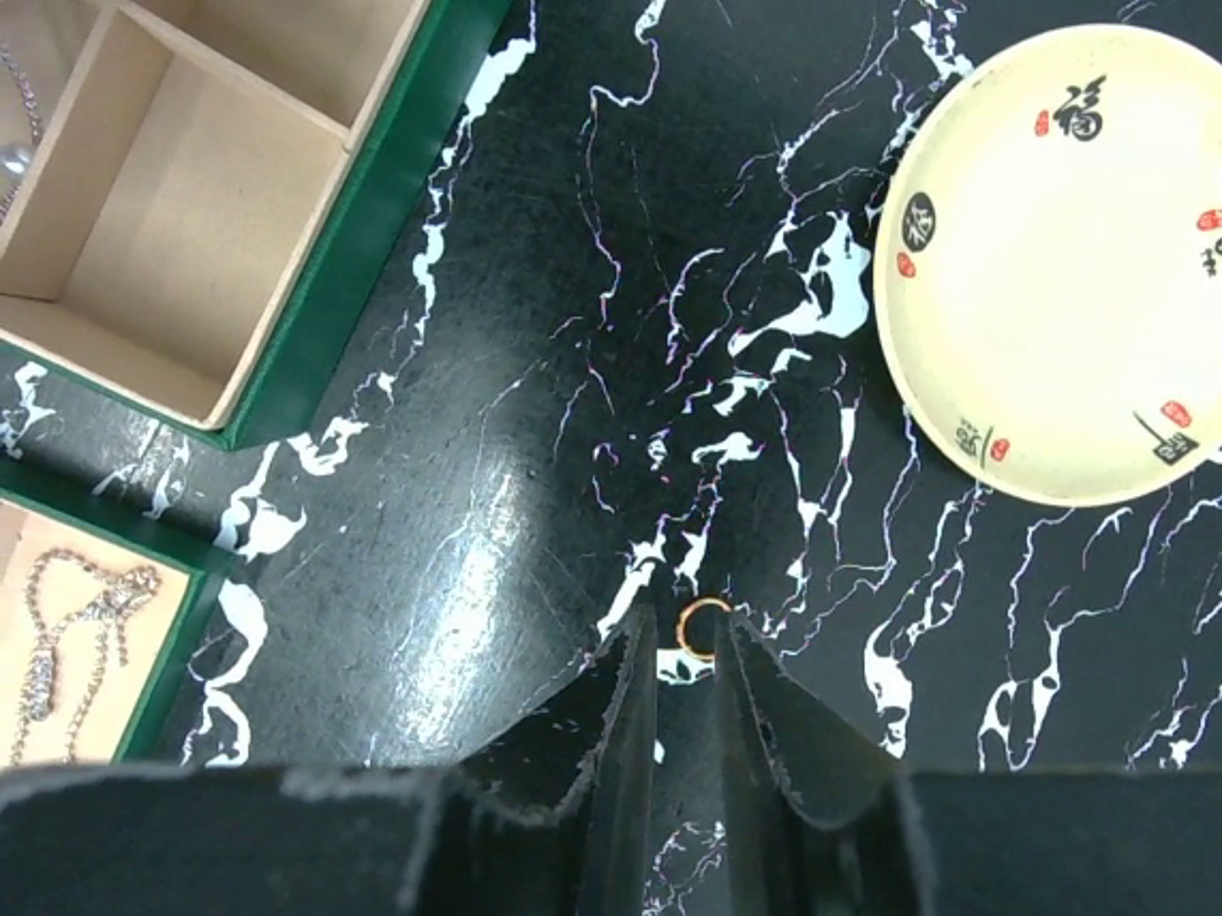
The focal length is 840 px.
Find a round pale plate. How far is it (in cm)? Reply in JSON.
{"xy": [1092, 242], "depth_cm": 28.4}
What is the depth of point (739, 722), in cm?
9.6
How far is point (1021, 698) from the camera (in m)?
0.314
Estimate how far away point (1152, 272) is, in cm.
28.9
